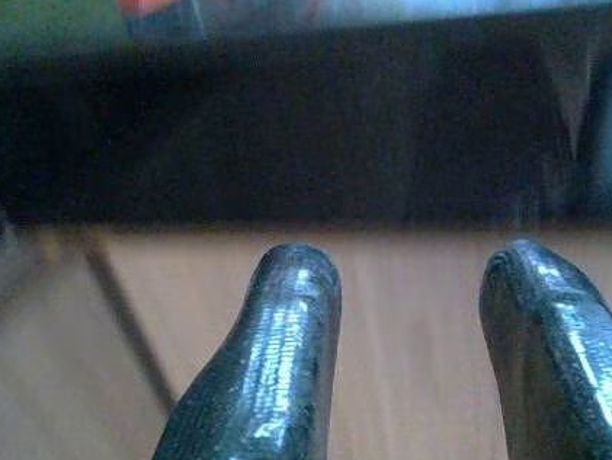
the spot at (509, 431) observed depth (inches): 3.3
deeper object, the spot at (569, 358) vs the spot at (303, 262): spot at (303, 262)
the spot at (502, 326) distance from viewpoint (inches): 3.4
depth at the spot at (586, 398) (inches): 2.3
